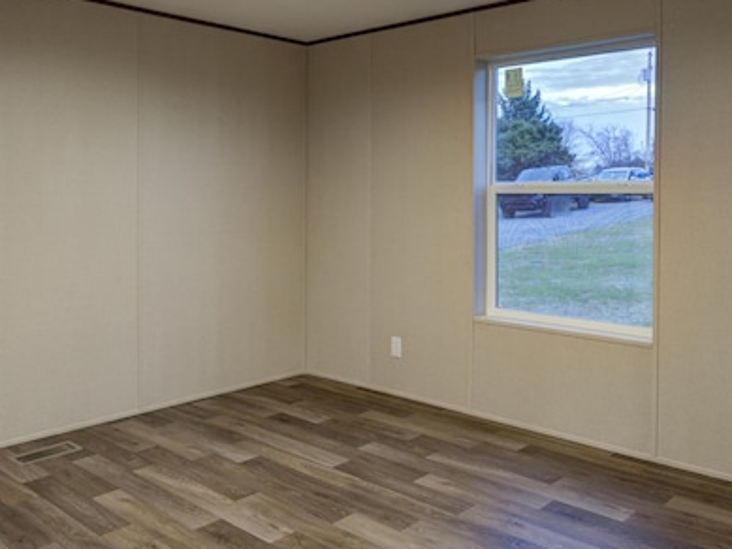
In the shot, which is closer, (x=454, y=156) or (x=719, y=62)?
(x=719, y=62)

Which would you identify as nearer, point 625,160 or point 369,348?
point 625,160

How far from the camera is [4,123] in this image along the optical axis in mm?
3595

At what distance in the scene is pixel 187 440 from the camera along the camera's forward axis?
3950mm

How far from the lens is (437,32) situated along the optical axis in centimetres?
447

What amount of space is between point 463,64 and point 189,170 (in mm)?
1785

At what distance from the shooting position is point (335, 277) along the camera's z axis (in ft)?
17.0

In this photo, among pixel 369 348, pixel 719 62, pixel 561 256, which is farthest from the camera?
pixel 369 348

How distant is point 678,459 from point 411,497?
4.48 ft

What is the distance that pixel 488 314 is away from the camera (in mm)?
4491

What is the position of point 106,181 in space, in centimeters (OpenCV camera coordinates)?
(-147, -53, 406)

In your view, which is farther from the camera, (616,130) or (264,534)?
(616,130)

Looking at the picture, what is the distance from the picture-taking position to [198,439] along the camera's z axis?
3.99 m

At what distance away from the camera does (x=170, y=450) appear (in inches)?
150

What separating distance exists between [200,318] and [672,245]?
274cm

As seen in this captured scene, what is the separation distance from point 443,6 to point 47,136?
7.64ft

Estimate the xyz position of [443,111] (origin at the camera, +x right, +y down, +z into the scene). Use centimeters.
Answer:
(46, -99, 449)

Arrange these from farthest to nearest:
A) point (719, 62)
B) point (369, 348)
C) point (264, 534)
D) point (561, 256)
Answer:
1. point (369, 348)
2. point (561, 256)
3. point (719, 62)
4. point (264, 534)

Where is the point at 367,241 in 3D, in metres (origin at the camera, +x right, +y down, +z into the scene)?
(0.01, -0.22, 4.97)

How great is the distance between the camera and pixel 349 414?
4498 millimetres

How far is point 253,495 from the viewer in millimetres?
3297

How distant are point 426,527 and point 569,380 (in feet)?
4.66

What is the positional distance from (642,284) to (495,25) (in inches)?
64.5
